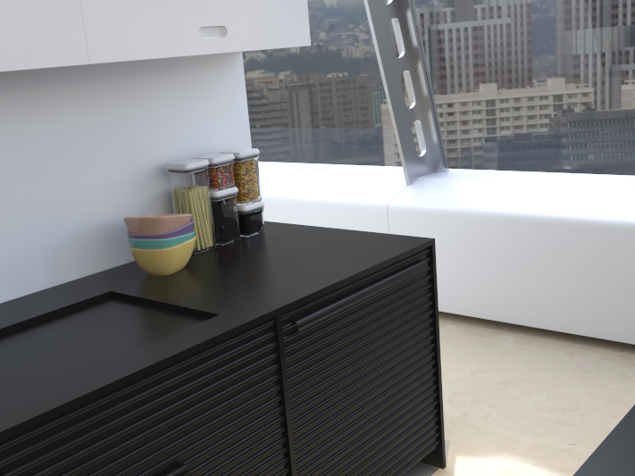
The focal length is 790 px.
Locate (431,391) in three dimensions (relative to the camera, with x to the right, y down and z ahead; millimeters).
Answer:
(400, 537, 2772)

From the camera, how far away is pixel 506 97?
4220 millimetres

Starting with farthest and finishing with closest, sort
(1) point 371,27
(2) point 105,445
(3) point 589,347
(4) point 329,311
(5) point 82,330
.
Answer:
(1) point 371,27
(3) point 589,347
(4) point 329,311
(5) point 82,330
(2) point 105,445

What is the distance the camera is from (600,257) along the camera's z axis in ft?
12.1

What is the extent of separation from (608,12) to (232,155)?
6.61 ft

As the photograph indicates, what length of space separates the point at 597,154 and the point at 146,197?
2449 millimetres

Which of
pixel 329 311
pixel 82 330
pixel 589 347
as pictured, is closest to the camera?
pixel 82 330

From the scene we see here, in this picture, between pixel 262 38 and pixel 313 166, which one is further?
pixel 313 166

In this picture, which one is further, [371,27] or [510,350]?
[371,27]

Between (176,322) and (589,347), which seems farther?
(589,347)

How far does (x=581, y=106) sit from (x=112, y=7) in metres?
2.63

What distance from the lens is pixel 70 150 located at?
2.49 meters

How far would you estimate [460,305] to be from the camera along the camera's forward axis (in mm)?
4240

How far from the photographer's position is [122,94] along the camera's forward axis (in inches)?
103

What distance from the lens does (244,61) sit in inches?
207

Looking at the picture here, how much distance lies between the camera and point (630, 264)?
11.8ft

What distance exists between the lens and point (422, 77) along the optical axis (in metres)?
4.44

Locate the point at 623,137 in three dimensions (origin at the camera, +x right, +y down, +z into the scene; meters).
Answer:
(1.52, -0.50, 3.94)

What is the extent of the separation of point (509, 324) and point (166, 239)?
2366 millimetres

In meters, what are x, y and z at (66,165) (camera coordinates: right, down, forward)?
(-0.79, -0.23, 2.49)

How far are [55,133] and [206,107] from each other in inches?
25.1

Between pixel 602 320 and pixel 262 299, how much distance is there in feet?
7.18

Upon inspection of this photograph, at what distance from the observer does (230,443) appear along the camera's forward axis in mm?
2014
